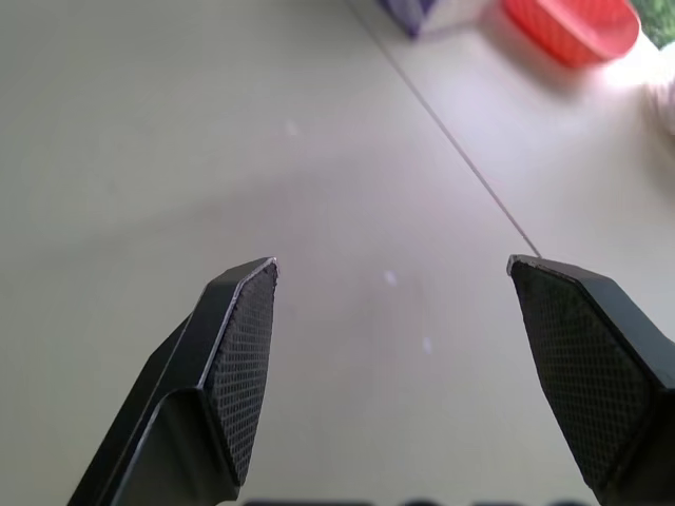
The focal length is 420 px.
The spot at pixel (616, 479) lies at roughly 2.5 inches from the camera.
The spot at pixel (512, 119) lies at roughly 12.9 inches from the camera.
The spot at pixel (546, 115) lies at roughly 13.8 inches from the camera.
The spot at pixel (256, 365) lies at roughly 3.2 inches from the camera.
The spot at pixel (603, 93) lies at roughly 15.8 inches from the camera.
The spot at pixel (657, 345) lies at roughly 2.4 inches from the camera.
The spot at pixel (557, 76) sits 15.1 inches from the camera.
